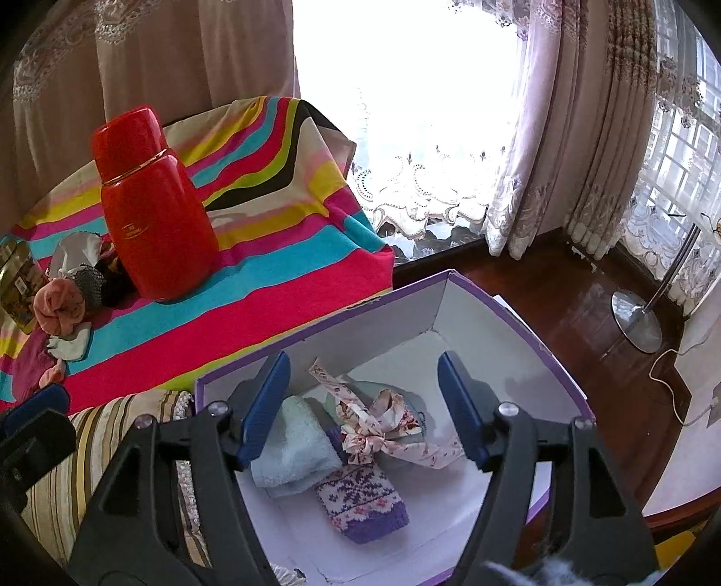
Question: How far apart, point to point, are point <326, 134> and the purple box near <519, 324> in metres? Round it.
Answer: 0.39 m.

Question: Which lies at a shorter distance from the camera: point <326, 134> or the purple box near <519, 324>?
Answer: The purple box near <519, 324>.

Question: Depth of point <399, 490> from the viewer in metres? Round it.
Answer: 0.23 m.

Question: How far away does point <597, 220> sit from the point where this was shot in metres? Round it.
Answer: 1.09 m.

Question: Point <270, 102> or point <520, 409>: which one is farther away from the camera?
Answer: Point <270, 102>.

